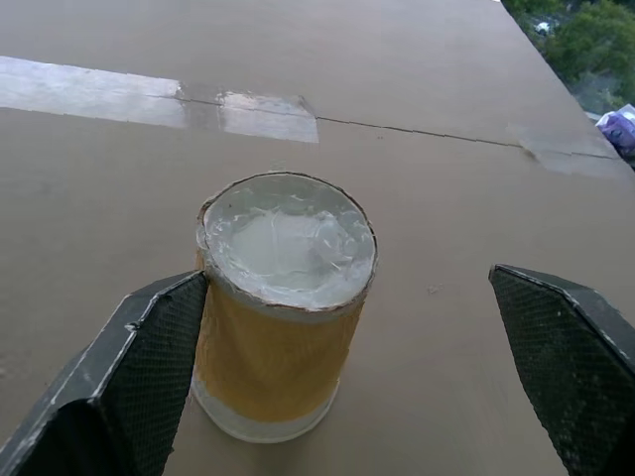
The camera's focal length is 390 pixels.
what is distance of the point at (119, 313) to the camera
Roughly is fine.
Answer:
about 0.07 meters
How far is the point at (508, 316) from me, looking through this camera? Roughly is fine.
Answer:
about 0.09 meters
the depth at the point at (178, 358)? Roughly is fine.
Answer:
about 0.08 meters
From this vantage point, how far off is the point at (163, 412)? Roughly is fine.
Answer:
about 0.07 meters
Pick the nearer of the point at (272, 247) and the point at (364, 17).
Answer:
the point at (272, 247)
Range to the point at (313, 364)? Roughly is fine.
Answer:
about 0.11 meters
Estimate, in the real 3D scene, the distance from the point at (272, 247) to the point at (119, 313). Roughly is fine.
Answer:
about 0.04 meters
